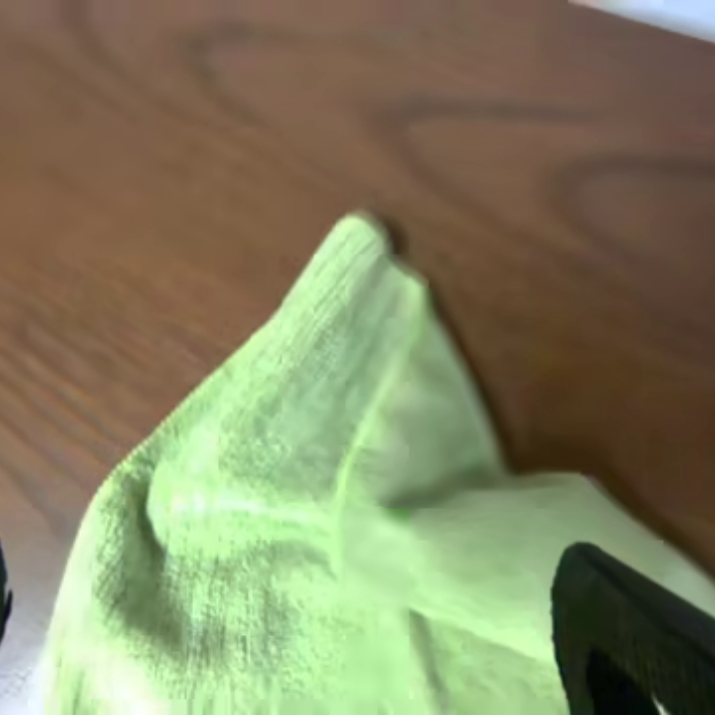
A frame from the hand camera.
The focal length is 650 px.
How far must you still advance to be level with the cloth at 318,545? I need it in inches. Close to 5.2 inches.
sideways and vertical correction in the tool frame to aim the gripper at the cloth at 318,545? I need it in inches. The gripper should go 0.6 inches right and 4.1 inches down.
